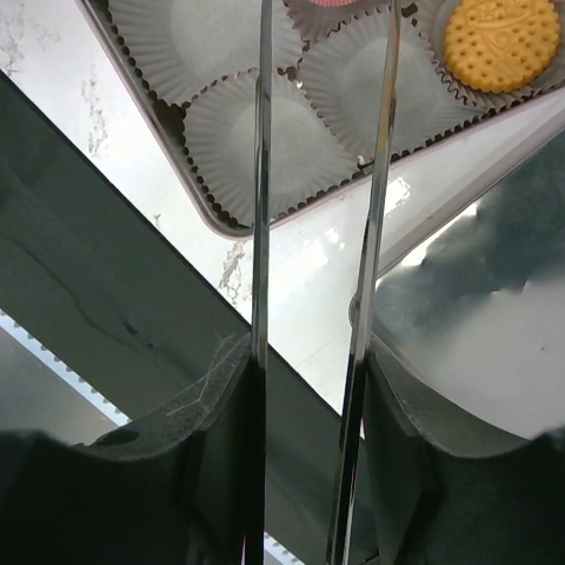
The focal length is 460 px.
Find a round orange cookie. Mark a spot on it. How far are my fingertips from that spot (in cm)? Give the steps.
Where the fingertips would meet: pixel (308, 348), depth ≈ 14.9 cm
Round orange cookie: pixel (500, 41), depth ≈ 19.8 cm
Ahead = object depth - fingertip depth = 19.8 - 14.9 = 4.9 cm
Right of the fingertips ≈ 8.3 cm
Down from the fingertips ≈ -12.6 cm
Distance = √(ahead² + right² + down²) = √(4.9² + 8.3² + (-12.6)²) = 15.9 cm
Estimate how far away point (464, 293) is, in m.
0.27
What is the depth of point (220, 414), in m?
0.09
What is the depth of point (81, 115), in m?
0.25
